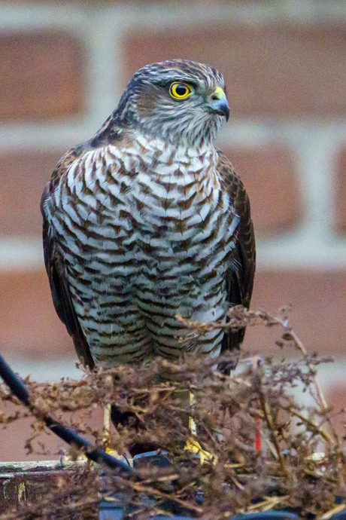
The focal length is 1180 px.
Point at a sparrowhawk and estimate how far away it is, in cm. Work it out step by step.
Location: (150, 224)
Endpoints: (129, 360), (174, 59)
Size in the image = sqrt((174 - 129)**2 + (360 - 59)**2) = 304 px
Actual size ~ 21.0 cm
Depth = focal length * actual size / size in the image = 1180 * 21.0 / 304 = 81.5 cm
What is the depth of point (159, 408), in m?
0.579
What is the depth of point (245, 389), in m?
0.554
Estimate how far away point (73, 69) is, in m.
1.058
